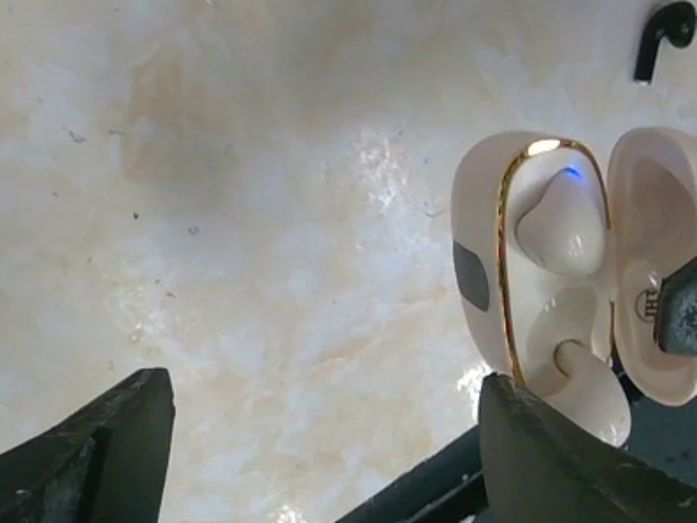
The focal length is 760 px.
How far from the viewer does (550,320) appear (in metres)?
0.15

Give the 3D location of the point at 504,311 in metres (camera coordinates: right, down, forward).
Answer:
(0.029, 0.010, 0.144)

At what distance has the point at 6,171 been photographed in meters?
0.22

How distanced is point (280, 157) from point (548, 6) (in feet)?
0.36

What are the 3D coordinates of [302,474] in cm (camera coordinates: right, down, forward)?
(-1.8, 8.2, 28.9)

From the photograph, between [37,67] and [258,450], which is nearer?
[37,67]

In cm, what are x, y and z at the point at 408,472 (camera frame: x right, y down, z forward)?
(2.4, 8.7, 30.9)

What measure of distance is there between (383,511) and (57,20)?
0.722 ft

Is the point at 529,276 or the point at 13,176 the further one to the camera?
the point at 13,176

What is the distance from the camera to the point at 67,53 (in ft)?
0.72

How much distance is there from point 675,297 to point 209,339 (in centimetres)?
16.8

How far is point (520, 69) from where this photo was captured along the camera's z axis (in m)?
0.28

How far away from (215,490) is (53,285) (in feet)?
0.32

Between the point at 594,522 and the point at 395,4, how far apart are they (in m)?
0.20

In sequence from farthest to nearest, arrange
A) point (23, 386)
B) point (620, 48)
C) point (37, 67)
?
1. point (620, 48)
2. point (23, 386)
3. point (37, 67)

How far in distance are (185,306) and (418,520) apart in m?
0.15

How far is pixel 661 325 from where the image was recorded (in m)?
0.13

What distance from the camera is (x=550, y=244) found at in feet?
0.44

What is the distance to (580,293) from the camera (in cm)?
14.4

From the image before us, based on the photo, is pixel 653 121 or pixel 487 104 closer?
pixel 487 104

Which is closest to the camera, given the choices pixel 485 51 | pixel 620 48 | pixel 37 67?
pixel 37 67

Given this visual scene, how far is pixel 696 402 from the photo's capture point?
1.176ft

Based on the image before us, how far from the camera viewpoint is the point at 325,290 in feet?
0.89
